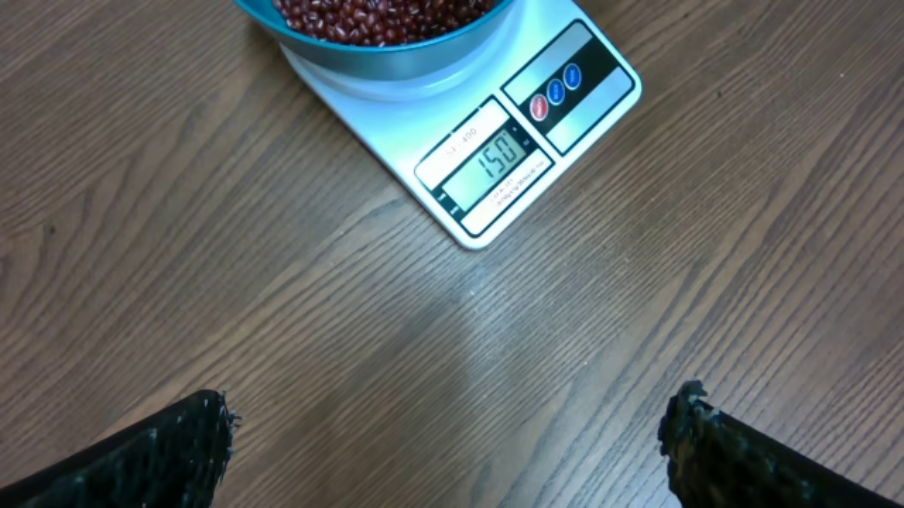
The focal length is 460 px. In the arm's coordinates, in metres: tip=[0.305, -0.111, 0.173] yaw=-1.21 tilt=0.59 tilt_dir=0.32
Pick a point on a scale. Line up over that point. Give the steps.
Scale: at (478, 129)
Spot straight below the gripper: (449, 349)
Gap right in the image ~ 0.015 m
Gap up in the image ~ 0.129 m
Image right, in the arm's axes = (cos(yaw), sin(yaw)) = (cos(-1.21), sin(-1.21)) = (0.353, -0.936)
Image up, in the arm's axes = (-sin(yaw), cos(yaw)) = (0.936, 0.353)
Move = gap right * image right + gap up * image up = 0.015 * (0.353, -0.936) + 0.129 * (0.936, 0.353) = (0.126, 0.031) m
Target = tip + move = (0.305, -0.111) + (0.126, 0.031) = (0.431, -0.080) m
Distance to move = sqrt(0.126**2 + 0.031**2) = 0.130 m
Already lined up (within 0.02 m)? 0.130 >= 0.02, so no
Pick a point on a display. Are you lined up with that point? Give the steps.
Display: at (500, 154)
Spot straight below the gripper: (449, 349)
Gap right in the image ~ 0.029 m
Gap up in the image ~ 0.115 m
Image right, in the arm's axes = (cos(yaw), sin(yaw)) = (cos(-1.21), sin(-1.21)) = (0.353, -0.936)
Image up, in the arm's axes = (-sin(yaw), cos(yaw)) = (0.936, 0.353)
Move = gap right * image right + gap up * image up = 0.029 * (0.353, -0.936) + 0.115 * (0.936, 0.353) = (0.118, 0.013) m
Target = tip + move = (0.305, -0.111) + (0.118, 0.013) = (0.423, -0.098) m
Distance to move = sqrt(0.118**2 + 0.013**2) = 0.119 m
Lined up (within 0.02 m)? 0.119 >= 0.02, so no
